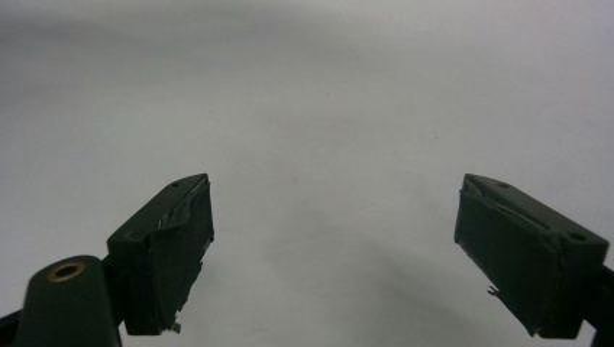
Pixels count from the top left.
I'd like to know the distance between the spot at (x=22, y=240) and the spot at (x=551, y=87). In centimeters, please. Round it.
27

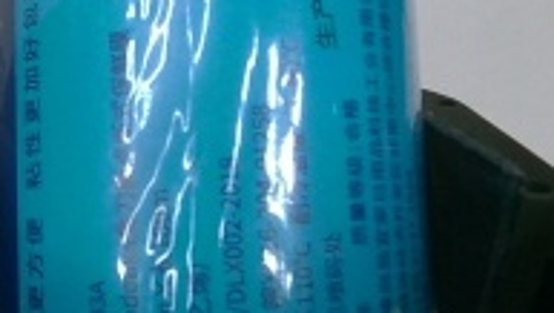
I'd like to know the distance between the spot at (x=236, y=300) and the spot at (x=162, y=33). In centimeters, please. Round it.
3

